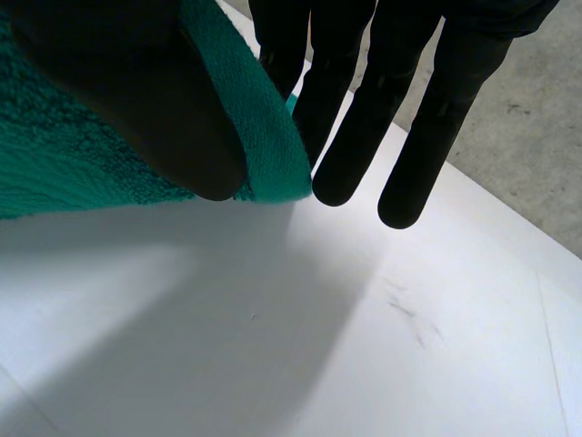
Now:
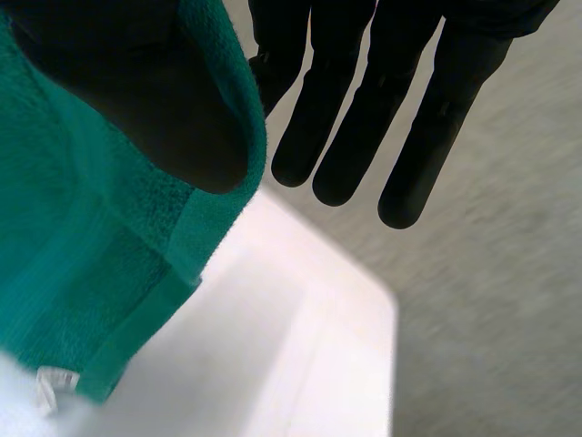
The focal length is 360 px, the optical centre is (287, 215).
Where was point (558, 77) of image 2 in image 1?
out of view
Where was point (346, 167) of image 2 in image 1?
moved
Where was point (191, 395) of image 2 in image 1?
[404, 373]
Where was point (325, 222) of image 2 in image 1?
[490, 172]
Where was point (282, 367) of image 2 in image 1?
[516, 346]
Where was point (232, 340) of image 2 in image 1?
[435, 294]
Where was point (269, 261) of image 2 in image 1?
[443, 204]
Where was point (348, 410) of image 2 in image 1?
out of view
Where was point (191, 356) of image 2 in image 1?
[388, 309]
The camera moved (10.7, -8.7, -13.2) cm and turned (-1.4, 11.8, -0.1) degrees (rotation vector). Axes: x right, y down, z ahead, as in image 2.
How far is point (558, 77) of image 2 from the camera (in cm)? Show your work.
Match in image 1: out of view, so can't triangulate
Depth: about 50.3 cm
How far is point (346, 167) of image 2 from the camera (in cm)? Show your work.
Match in image 1: it moved, so can't triangulate
Depth: about 13.0 cm
